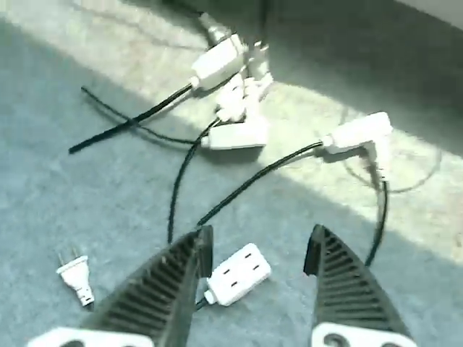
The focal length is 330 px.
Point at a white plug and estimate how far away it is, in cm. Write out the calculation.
Location: (234, 278)
Edges: (206, 299), (262, 257)
Size in the image = √((262 − 206)² + (299 − 257)²) = 70 px
Actual size ≈ 5.7 cm
Depth = focal length × actual size / size in the image = 330 × 5.7 / 70 = 26.9 cm
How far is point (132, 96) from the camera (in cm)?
30.3
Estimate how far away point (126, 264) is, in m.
0.280
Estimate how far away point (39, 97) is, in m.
0.305
